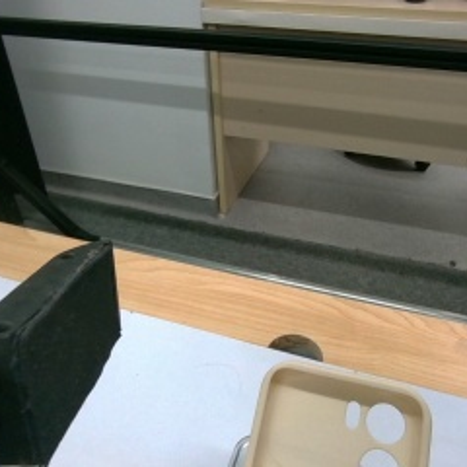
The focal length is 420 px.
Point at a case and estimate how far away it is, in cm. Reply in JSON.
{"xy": [337, 417], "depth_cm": 20.6}
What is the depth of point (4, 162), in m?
1.425
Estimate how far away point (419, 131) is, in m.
1.233
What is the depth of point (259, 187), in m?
1.827
